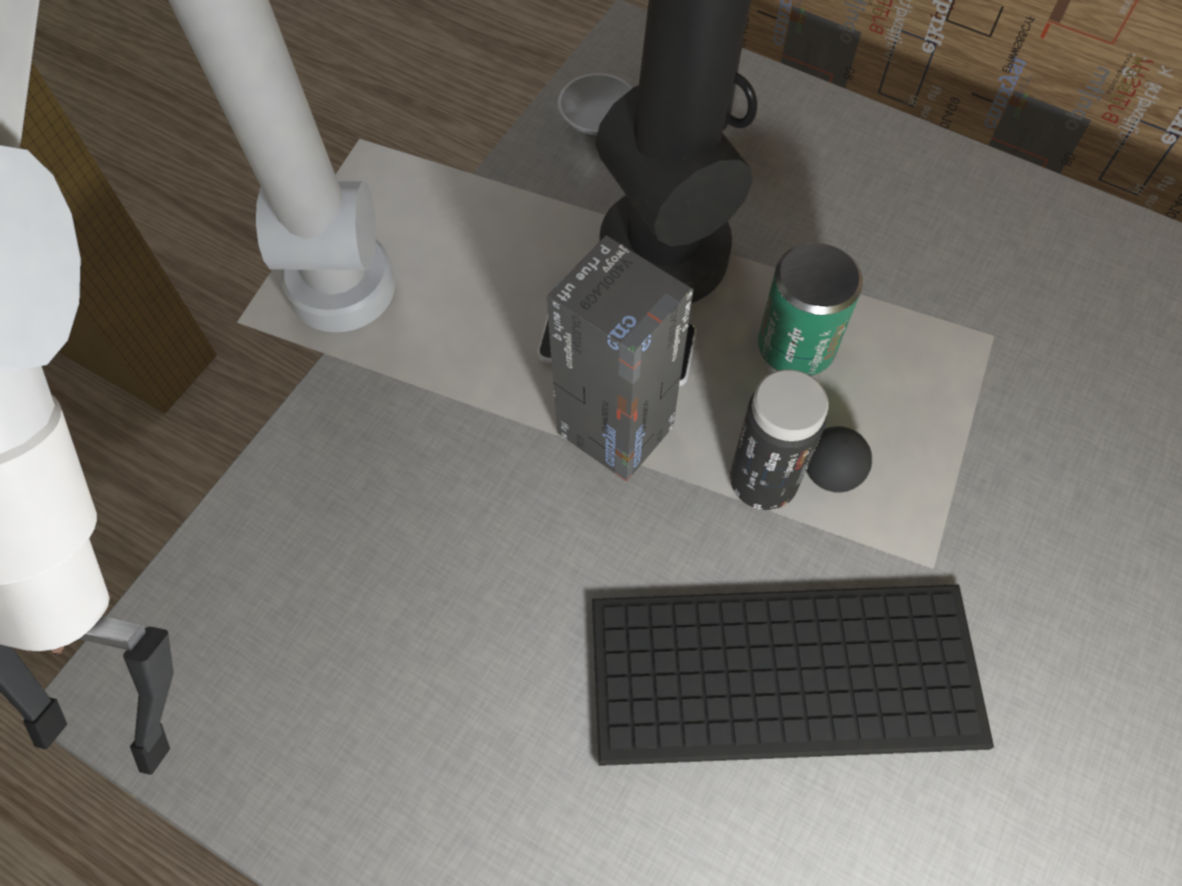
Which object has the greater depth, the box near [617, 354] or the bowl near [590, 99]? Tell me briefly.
The bowl is farther.

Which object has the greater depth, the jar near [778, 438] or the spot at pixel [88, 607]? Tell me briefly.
The jar near [778, 438] is farther.

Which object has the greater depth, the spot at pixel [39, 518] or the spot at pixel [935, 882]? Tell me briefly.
The spot at pixel [935, 882] is farther.

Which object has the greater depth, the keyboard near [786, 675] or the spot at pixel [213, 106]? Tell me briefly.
The spot at pixel [213, 106] is farther.

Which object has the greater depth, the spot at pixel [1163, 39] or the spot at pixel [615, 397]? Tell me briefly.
The spot at pixel [1163, 39] is farther.

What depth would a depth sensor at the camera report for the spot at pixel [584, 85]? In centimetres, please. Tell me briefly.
108.0 cm from the camera.

